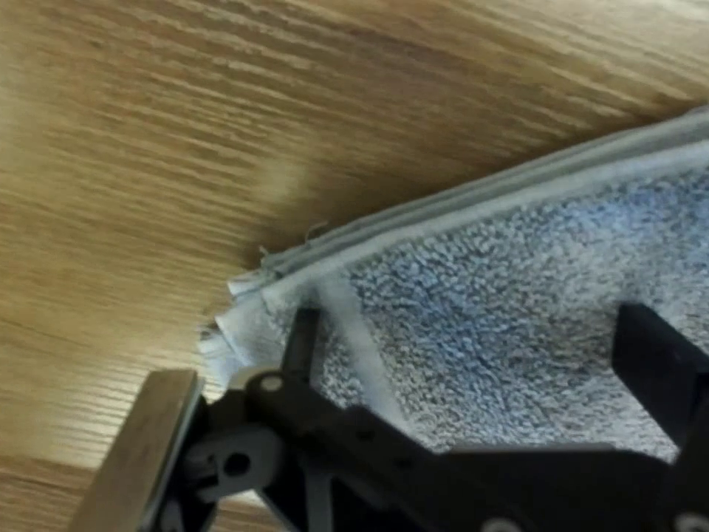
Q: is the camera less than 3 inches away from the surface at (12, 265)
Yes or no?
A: no
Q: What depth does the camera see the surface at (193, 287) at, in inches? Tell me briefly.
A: In camera coordinates, the surface at (193, 287) has a depth of 6.7 inches.
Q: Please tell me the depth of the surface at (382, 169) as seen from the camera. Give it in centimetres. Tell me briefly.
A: The surface at (382, 169) lies at roughly 15.5 centimetres from the camera.
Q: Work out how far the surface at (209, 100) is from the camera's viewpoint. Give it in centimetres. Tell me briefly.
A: The range from the camera to the surface at (209, 100) is 15.0 centimetres.
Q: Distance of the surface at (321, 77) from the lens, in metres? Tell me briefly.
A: The surface at (321, 77) sits 0.147 metres from the camera.
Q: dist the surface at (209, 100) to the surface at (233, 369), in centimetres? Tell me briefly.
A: The 3D distance between the surface at (209, 100) and the surface at (233, 369) comes to 8.2 centimetres.
